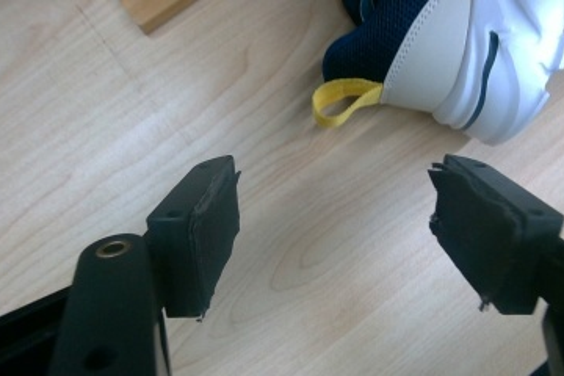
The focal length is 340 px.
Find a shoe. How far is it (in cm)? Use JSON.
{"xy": [456, 58], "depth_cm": 14.9}
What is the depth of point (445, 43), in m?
0.148
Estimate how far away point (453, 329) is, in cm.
19.8
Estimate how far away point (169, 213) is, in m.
0.076
